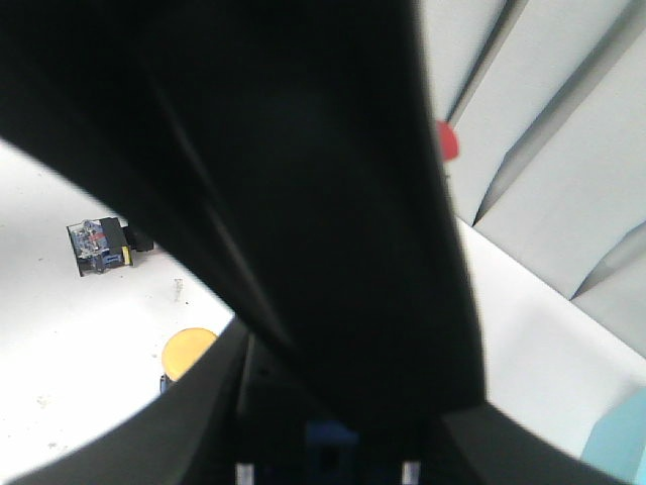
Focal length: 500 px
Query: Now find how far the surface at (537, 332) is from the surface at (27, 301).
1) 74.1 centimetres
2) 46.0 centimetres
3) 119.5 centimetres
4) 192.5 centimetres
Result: 2
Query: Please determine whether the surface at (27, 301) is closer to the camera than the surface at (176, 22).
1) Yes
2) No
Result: 2
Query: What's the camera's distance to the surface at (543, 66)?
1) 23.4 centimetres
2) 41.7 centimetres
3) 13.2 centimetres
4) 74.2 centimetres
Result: 2
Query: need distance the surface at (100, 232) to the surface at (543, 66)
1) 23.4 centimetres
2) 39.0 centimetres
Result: 2
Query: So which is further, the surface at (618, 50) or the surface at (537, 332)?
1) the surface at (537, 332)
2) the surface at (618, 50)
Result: 1
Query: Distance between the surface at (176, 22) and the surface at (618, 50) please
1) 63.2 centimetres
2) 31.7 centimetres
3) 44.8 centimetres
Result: 3
